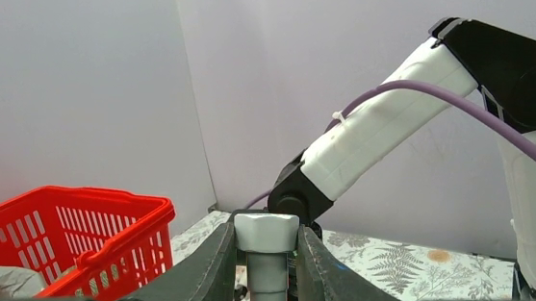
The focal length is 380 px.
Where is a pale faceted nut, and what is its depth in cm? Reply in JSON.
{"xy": [266, 233], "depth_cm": 13.2}
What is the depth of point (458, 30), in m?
0.304
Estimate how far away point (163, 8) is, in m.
0.850
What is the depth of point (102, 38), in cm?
74.5
